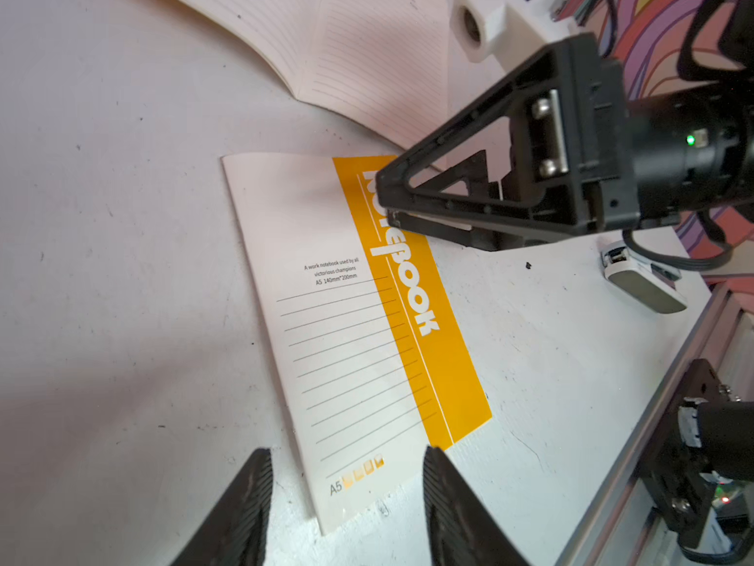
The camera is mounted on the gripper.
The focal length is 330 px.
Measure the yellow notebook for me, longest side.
0.204 m
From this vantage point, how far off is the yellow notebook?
0.199 m
